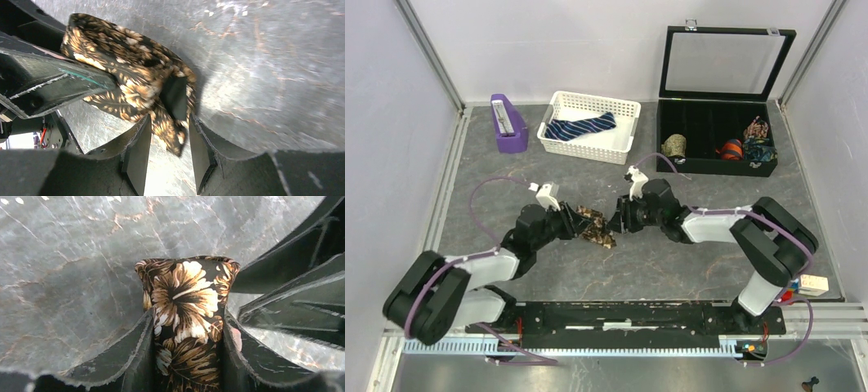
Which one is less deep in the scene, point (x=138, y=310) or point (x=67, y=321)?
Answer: point (x=67, y=321)
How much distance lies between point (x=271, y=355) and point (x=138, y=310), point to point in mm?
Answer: 124
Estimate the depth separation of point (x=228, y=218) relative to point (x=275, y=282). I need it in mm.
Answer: 51
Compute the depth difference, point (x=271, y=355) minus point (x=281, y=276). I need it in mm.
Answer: -123
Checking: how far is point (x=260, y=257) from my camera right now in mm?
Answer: 201
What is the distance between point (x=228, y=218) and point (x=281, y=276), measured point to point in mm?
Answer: 84
